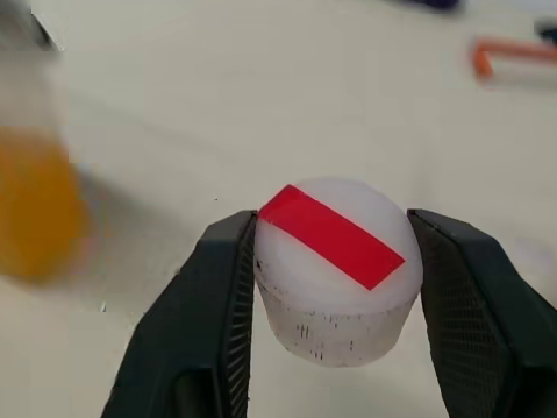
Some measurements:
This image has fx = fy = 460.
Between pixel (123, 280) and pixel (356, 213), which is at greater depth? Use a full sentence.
Of pixel (123, 280) and pixel (356, 213), the camera is farther from pixel (123, 280).
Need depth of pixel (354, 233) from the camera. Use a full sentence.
In camera coordinates, pixel (354, 233) has a depth of 8.7 centimeters.
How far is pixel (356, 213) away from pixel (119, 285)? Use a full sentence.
A straight line from pixel (356, 213) to pixel (119, 285) would be 18.7 centimeters long.
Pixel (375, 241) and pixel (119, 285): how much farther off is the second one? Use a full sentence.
The range offset of pixel (119, 285) beyond pixel (375, 241) is 15.9 centimeters.
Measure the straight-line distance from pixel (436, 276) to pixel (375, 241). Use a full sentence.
A straight line from pixel (436, 276) to pixel (375, 241) would be 1.3 centimeters long.
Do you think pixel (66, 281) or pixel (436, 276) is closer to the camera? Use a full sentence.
Of the two, pixel (66, 281) and pixel (436, 276), the one nearest the camera is pixel (436, 276).
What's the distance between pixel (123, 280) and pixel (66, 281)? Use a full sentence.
A straight line from pixel (123, 280) to pixel (66, 281) would be 2.9 centimeters long.
